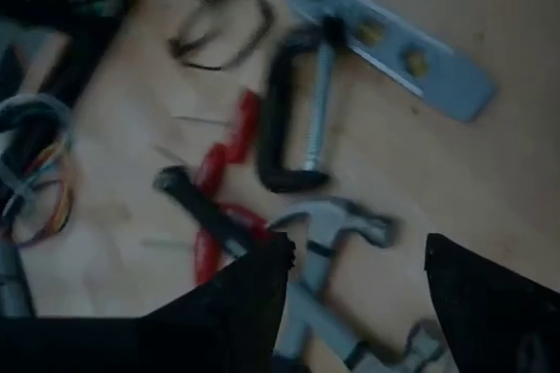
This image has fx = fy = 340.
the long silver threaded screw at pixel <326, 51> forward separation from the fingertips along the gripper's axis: 0.21m.
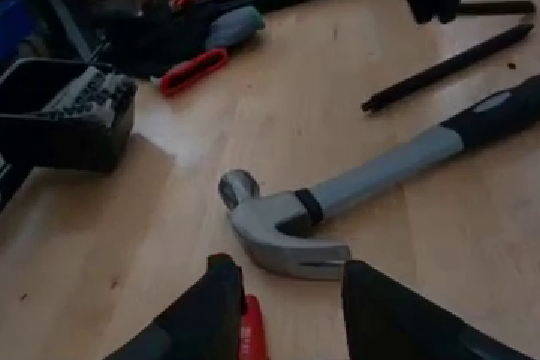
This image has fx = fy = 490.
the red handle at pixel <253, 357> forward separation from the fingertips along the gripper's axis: 0.09m.
